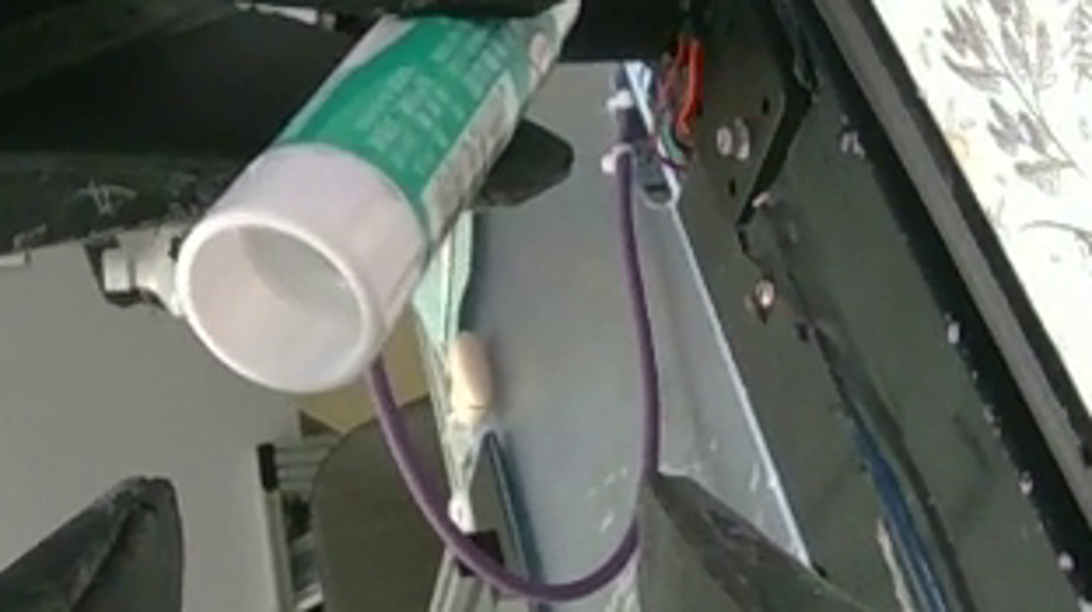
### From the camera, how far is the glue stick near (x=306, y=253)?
134 millimeters

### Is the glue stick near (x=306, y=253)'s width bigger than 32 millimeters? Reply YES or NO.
NO

